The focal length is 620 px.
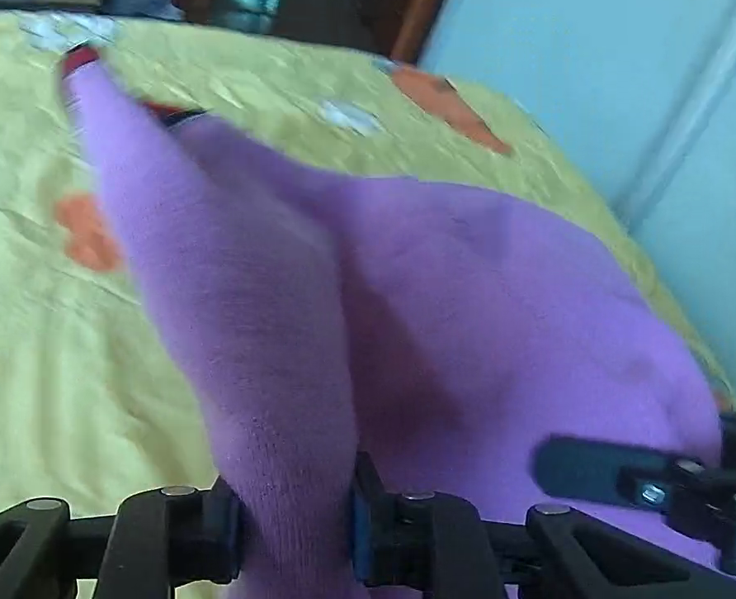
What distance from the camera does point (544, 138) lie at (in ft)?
2.35

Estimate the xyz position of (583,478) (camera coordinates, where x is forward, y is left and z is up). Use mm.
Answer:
(177, -68, -54)

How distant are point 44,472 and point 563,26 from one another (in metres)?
1.13

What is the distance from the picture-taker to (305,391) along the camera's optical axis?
0.403 feet

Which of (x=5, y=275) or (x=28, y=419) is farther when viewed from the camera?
(x=5, y=275)

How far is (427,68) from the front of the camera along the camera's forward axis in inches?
58.54

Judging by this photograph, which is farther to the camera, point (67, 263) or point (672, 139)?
point (672, 139)

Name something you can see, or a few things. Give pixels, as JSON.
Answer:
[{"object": "purple knit garment", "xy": [247, 299]}]

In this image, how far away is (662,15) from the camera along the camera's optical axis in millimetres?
827

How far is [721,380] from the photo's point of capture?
0.49 m

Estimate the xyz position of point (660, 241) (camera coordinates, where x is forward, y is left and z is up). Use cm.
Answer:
(85.1, -44.1, 8.9)

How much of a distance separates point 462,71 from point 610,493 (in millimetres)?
1333

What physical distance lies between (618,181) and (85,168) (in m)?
0.82

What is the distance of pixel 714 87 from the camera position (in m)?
0.74

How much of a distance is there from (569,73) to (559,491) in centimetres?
102.8

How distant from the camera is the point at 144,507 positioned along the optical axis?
0.09 metres

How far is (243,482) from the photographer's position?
0.368 feet

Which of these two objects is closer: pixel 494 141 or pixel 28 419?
pixel 28 419
